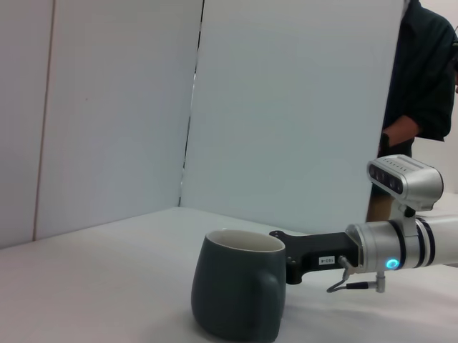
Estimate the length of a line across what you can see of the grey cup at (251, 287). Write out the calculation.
True size ≈ 8.8 cm
Edge pixels: (194, 279), (284, 292)
Apparent size = √((284 − 194)² + (292 − 279)²) = 91 px
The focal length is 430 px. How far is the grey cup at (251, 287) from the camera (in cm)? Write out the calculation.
Distance = focal length × true size ÷ apparent size = 430 × 8.8 ÷ 91 = 41.6 cm
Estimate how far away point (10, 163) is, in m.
0.557
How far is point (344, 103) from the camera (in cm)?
84.6
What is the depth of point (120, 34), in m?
0.708
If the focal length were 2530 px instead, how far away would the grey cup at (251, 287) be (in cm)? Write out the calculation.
Distance = focal length × true size ÷ apparent size = 2530 × 8.8 ÷ 91 = 244.7 cm
